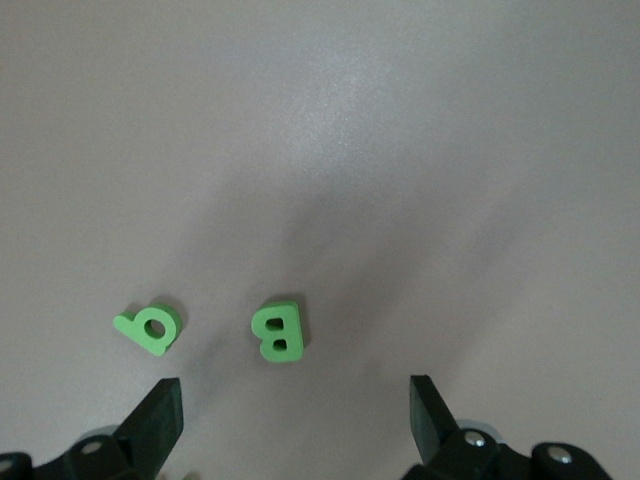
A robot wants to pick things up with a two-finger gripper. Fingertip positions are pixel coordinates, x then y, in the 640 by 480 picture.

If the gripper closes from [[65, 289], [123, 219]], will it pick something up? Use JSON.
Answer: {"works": false, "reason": "misses"}

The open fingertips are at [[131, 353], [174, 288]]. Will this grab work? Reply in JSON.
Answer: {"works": true}

